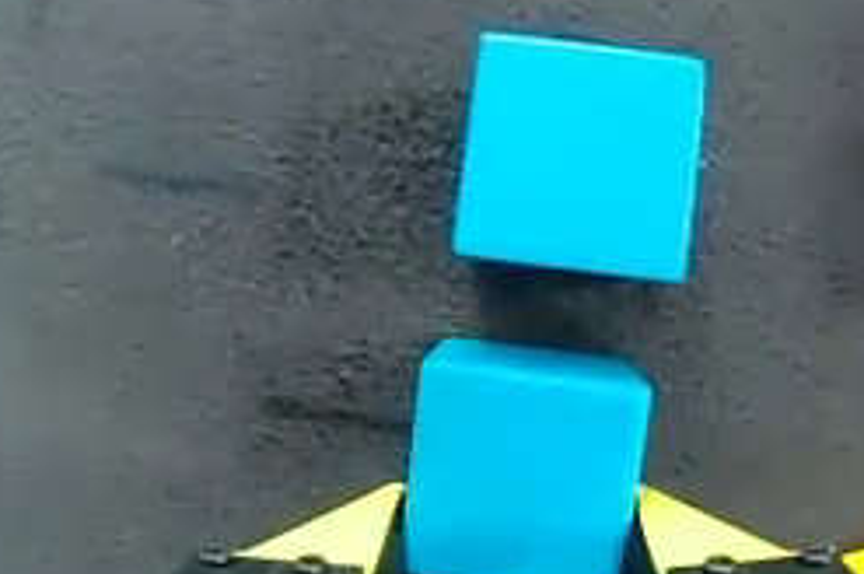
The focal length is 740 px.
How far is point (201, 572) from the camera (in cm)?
7.6
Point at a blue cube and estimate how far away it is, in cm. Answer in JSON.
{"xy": [529, 463], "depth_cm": 9.2}
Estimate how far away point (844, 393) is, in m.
0.121
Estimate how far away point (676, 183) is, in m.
0.097
